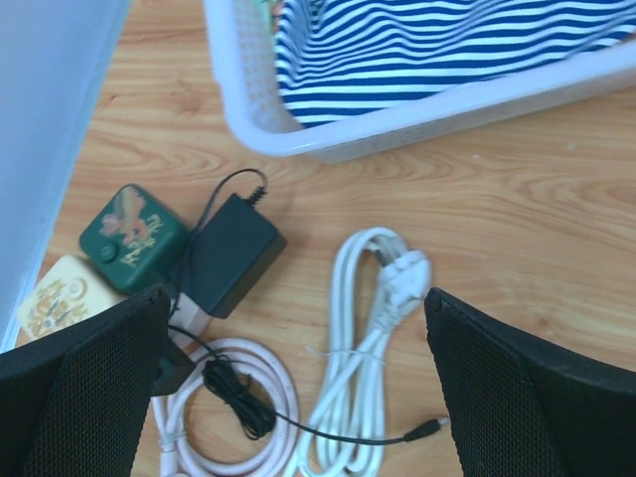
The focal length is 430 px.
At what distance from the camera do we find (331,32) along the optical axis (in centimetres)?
31.9

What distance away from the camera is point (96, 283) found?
0.260m

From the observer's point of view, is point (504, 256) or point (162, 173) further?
point (162, 173)

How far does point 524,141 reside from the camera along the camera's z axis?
324 millimetres

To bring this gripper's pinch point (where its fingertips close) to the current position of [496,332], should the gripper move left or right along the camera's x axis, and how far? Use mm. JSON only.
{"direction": "right", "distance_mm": 51}

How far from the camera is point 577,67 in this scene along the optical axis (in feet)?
0.726

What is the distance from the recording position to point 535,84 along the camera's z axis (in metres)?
0.223

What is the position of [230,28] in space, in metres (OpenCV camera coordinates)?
(-0.058, -0.137, 0.278)

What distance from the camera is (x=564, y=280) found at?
292 mm

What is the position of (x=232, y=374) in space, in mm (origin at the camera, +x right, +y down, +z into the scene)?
(-60, 95, 297)

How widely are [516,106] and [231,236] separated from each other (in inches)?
8.16

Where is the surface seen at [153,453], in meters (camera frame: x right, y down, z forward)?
(-0.122, 0.160, 0.310)

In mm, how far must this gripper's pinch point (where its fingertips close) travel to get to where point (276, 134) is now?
126

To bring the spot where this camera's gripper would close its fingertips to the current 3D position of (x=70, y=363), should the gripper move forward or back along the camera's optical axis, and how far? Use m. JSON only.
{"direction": "back", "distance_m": 0.064}

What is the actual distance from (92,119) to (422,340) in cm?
36.9

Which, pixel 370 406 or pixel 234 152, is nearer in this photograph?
pixel 370 406

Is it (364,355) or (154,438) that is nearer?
(364,355)

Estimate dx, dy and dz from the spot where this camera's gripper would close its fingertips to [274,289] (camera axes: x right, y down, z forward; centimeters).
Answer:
(-2.5, 1.9, 18.0)

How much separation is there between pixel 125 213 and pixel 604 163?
328mm

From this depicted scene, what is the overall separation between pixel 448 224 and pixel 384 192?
54 mm

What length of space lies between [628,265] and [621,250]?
10 millimetres

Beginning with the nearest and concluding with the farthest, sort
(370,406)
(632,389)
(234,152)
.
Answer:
1. (632,389)
2. (370,406)
3. (234,152)

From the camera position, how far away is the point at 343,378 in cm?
28.0

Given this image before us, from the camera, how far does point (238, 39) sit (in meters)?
0.280

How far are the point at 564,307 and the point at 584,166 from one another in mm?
102

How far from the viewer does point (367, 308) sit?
12.24 inches

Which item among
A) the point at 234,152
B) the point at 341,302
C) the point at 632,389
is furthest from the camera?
the point at 234,152
